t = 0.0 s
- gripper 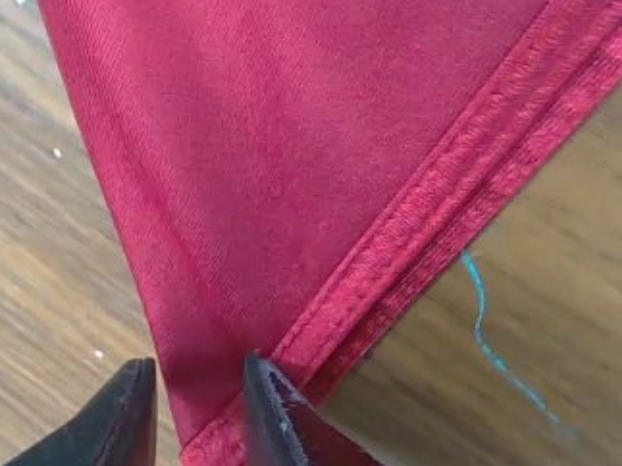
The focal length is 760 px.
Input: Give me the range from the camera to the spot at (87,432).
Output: Approximately 9.9 centimeters.
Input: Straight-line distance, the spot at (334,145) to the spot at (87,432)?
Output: Roughly 5.8 centimeters.
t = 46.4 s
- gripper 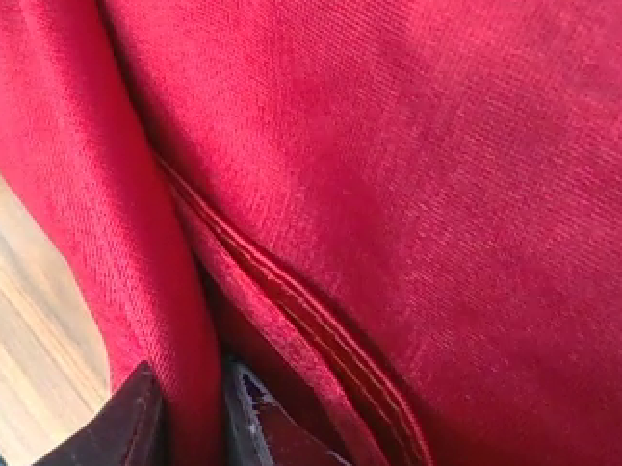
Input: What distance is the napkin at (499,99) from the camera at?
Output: The camera is 8.3 centimeters from the napkin at (499,99).
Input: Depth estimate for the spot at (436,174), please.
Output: About 9.3 centimeters.
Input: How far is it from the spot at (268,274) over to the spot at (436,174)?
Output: 3.7 centimeters
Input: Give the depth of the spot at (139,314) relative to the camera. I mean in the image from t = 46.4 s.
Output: About 12.3 centimeters from the camera.
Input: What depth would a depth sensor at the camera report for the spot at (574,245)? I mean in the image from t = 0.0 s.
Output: Maybe 11.8 centimeters.
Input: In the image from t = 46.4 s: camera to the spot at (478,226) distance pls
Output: 9.2 centimeters.
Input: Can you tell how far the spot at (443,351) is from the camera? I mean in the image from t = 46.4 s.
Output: Somewhere near 10.4 centimeters.
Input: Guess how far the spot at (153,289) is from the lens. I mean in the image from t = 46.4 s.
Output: About 12.2 centimeters from the camera.
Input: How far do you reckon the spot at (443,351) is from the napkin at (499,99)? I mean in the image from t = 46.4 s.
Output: ~3.6 centimeters
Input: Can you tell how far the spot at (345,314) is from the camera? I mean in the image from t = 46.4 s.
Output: 11.5 centimeters, roughly.
